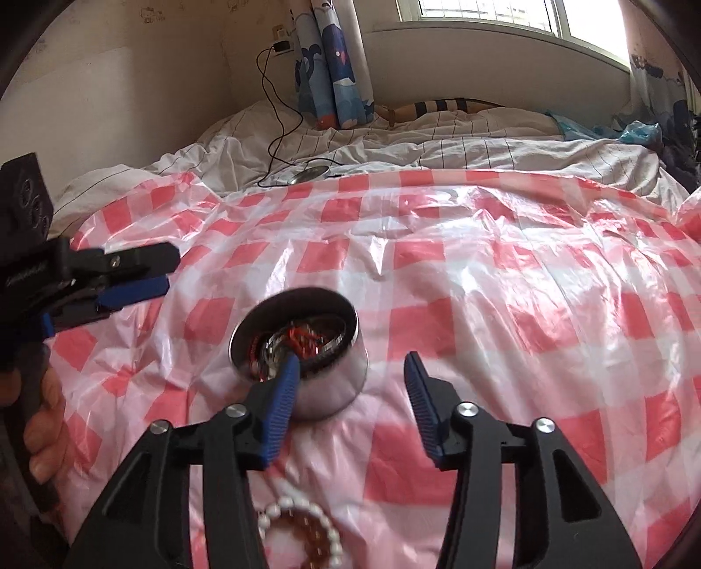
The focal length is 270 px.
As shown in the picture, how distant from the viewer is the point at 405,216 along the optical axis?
0.350m

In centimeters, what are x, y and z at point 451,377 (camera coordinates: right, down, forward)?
(7.1, 5.9, 17.6)

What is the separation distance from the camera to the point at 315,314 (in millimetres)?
223

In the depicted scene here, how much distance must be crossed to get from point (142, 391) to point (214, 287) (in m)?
0.153

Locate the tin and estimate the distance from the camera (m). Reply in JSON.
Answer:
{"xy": [333, 385], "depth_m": 0.163}

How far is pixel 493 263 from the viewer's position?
25.6cm

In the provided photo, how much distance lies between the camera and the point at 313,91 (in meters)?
0.652

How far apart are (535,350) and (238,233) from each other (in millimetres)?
437

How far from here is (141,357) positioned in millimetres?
247

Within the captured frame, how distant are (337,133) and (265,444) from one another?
0.824m

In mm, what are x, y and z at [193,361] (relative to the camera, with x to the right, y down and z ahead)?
(-164, 70, 239)

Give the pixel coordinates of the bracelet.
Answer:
(302, 525)

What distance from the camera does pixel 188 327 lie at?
10.18 inches

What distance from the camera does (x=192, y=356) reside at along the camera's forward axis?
24.2 cm

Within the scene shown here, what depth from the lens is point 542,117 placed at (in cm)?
58.1

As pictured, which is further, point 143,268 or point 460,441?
point 143,268

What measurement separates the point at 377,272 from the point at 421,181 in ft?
0.748

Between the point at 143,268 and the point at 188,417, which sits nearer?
the point at 143,268
